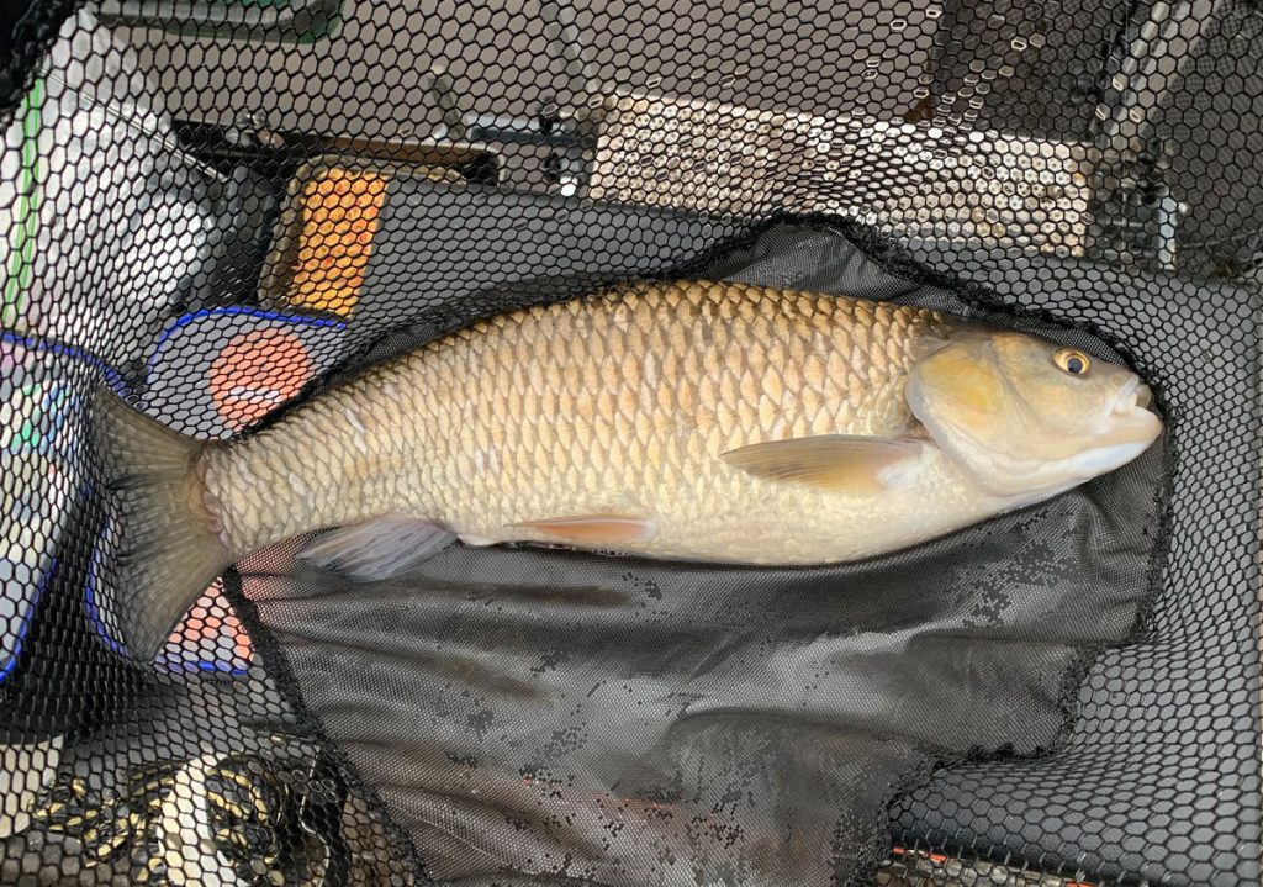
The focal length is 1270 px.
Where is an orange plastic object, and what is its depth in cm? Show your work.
Position in the image: (334, 239)
Endpoints: (317, 310), (353, 170)
Apparent size = √((353 - 317)² + (310 - 170)²) = 145 px
Physical size ≈ 7.5 cm
Distance from the camera = focal length × physical size / apparent size = 1270 × 7.5 / 145 = 65.7 cm
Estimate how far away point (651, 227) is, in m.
0.65
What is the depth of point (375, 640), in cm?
61.4
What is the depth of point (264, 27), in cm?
70.3
